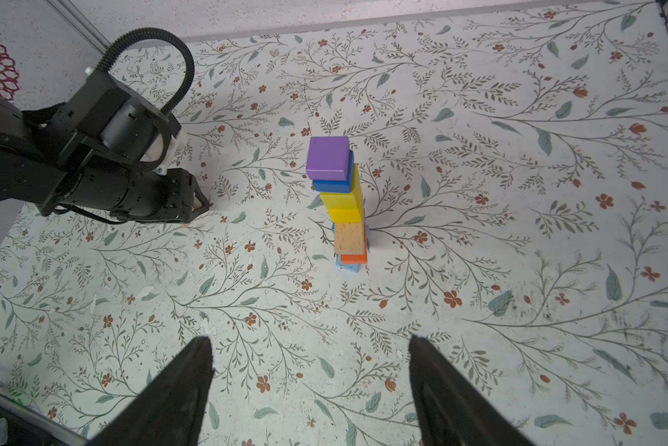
Question: Width of the tan block at column 349, row 231 please. Give it in mm.
Answer: 30

Question: How far from the camera would you say the tan block at column 349, row 231 is? Give it in mm.
Answer: 267

Question: Work out how far the tan block at column 349, row 231 is from the wood block tower at column 332, row 166. Give it in mm.
Answer: 90

